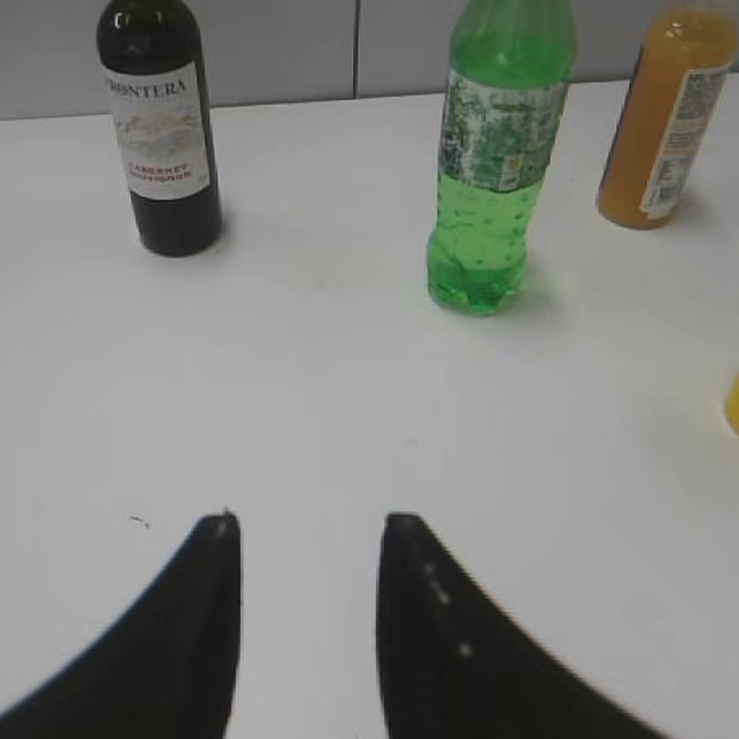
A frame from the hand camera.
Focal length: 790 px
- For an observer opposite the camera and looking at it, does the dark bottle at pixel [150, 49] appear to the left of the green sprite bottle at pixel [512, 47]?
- no
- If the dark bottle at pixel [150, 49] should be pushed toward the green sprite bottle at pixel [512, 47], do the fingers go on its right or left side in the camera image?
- left
